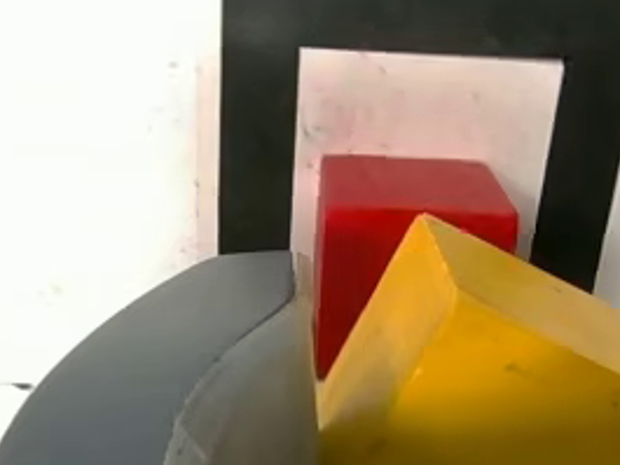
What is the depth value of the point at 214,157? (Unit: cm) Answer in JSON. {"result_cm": 22.5}
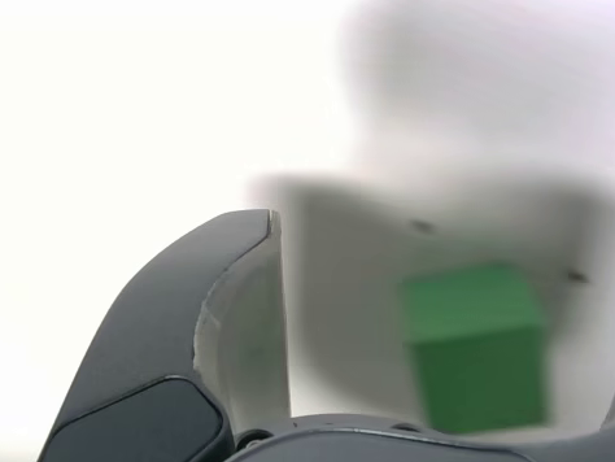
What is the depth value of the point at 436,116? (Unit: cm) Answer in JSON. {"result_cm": 16.9}
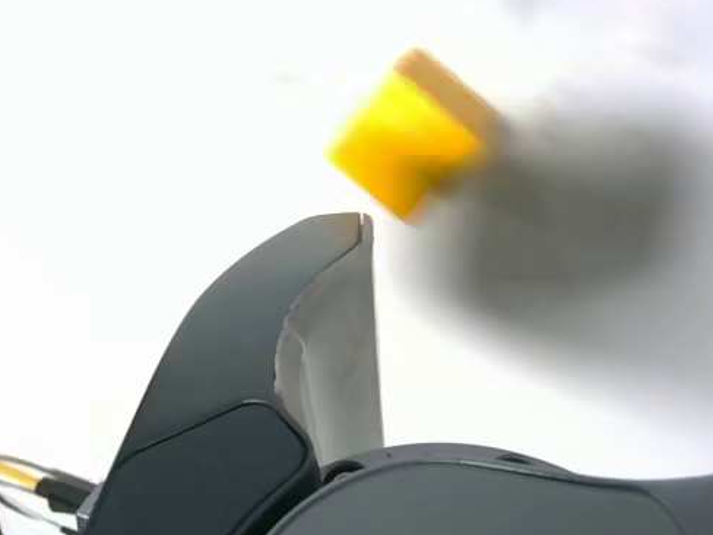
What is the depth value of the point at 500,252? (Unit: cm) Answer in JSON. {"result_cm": 24.6}
